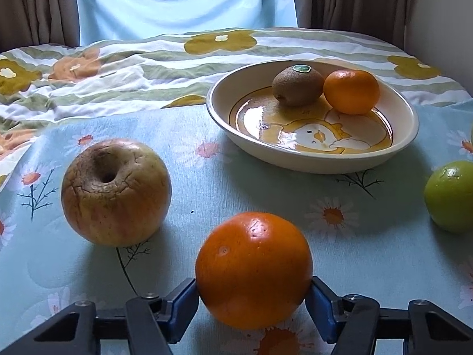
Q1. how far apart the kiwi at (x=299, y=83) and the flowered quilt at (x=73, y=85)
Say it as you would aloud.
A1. ninety-three centimetres

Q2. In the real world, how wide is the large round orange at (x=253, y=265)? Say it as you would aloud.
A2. five centimetres

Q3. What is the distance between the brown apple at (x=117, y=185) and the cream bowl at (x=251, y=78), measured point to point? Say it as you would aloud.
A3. twenty-two centimetres

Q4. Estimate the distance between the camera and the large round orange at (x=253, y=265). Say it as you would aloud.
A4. thirteen centimetres

